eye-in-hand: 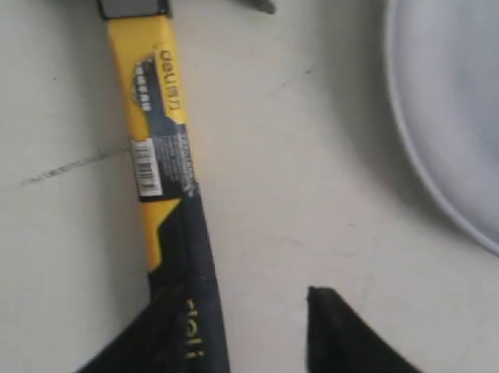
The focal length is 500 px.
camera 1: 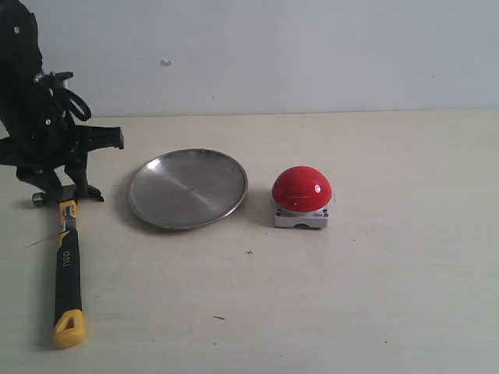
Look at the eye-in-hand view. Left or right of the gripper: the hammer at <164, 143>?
left
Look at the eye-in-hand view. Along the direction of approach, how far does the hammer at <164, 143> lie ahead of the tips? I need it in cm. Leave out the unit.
9.1
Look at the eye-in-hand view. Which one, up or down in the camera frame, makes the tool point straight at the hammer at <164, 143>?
up
